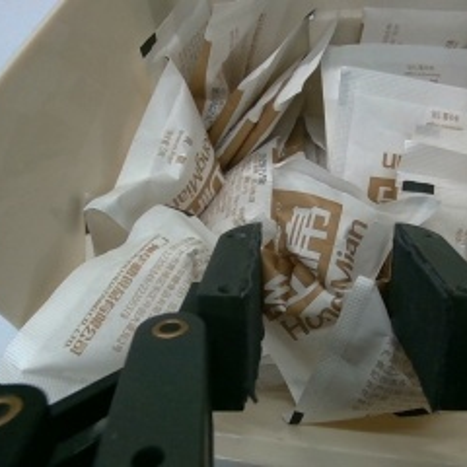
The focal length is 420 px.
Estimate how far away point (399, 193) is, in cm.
11.7
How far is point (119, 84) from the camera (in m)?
0.126
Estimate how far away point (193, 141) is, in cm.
13.7
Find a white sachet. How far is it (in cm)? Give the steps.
Pixel: (168, 176)
Edges: (127, 153), (209, 199)
Apparent size = √((209 − 127)² + (199 − 153)²) = 94 px
Actual size ≈ 3.0 cm
Distance = focal length × actual size / apparent size = 420 × 3.0 / 94 = 13.4 cm
